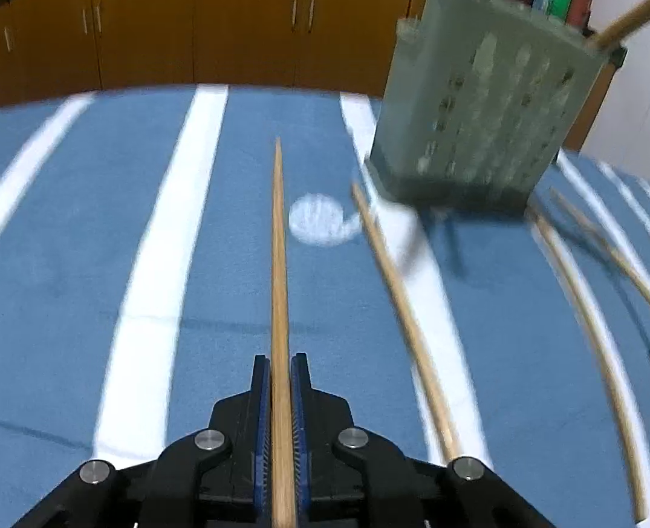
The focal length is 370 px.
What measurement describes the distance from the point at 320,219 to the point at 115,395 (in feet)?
0.471

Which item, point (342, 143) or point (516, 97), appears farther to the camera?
point (342, 143)

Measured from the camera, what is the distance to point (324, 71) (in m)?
1.278

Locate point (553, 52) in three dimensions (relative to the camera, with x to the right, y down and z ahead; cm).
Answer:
(13.5, -12.0, 15.9)

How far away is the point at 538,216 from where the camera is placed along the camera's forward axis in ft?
0.883

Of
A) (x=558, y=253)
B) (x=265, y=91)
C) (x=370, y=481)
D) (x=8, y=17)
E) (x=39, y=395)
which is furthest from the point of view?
(x=8, y=17)

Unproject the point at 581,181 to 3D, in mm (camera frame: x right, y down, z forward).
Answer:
(305, -97, 355)

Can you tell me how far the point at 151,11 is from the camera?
977 mm

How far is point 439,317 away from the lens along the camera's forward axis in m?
0.183

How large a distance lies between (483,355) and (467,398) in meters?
0.027

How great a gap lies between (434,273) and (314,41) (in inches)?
50.04

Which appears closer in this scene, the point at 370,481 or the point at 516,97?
the point at 370,481

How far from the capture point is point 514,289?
208 millimetres

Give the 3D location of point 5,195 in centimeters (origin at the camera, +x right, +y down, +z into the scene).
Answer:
(-21.6, -5.0, 18.3)

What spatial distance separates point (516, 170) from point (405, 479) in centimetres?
23.2

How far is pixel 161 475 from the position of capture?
0.063 meters

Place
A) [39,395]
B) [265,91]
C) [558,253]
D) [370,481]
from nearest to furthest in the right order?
1. [370,481]
2. [39,395]
3. [558,253]
4. [265,91]

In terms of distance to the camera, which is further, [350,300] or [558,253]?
[558,253]

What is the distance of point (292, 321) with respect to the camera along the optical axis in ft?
0.547

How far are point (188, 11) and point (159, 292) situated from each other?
1289mm

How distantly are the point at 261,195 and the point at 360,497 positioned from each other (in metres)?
0.184

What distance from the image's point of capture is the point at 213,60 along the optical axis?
3.860 ft

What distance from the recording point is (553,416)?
154 millimetres
